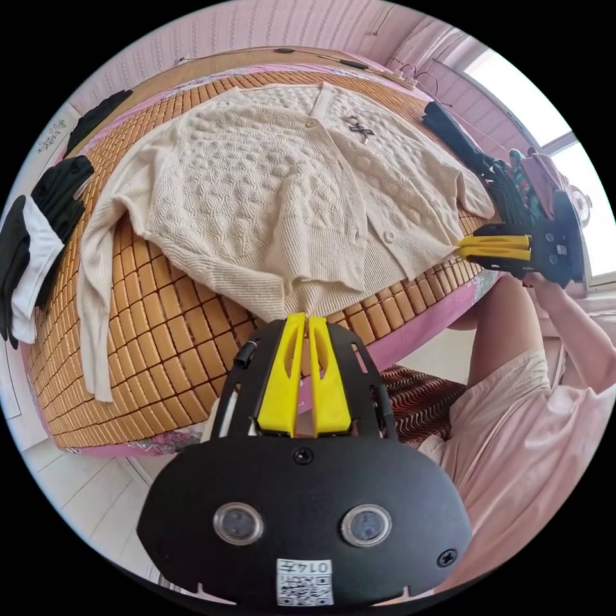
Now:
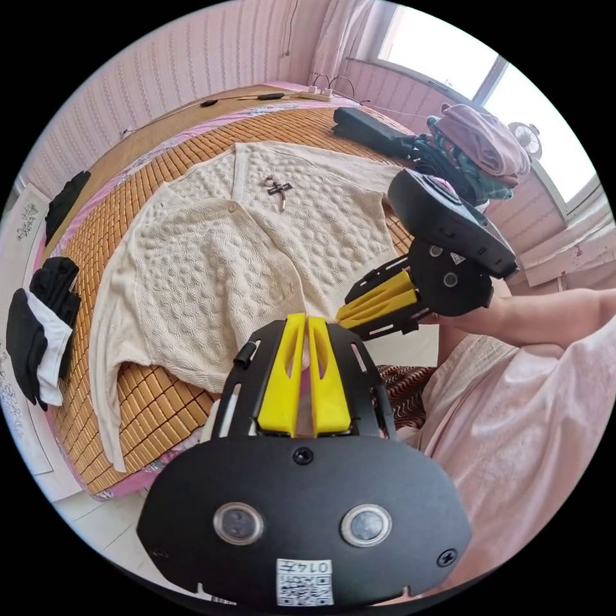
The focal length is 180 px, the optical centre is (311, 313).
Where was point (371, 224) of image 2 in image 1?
[442, 197]
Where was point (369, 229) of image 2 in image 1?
[442, 199]
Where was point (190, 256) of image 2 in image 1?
[245, 147]
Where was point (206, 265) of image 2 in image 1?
[262, 157]
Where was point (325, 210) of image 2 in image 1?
[405, 162]
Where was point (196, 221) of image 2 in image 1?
[264, 121]
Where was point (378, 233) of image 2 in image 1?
[448, 207]
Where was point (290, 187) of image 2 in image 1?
[372, 133]
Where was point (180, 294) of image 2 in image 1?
[218, 174]
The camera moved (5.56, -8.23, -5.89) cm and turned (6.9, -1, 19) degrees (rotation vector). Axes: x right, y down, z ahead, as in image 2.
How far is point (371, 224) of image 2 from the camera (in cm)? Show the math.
Match in image 1: (442, 197)
Lens distortion: too large to triangulate
Depth by eye ≈ 34.0 cm
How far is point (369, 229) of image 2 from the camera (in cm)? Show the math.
Match in image 1: (442, 199)
Lens distortion: too large to triangulate
Depth by eye ≈ 33.6 cm
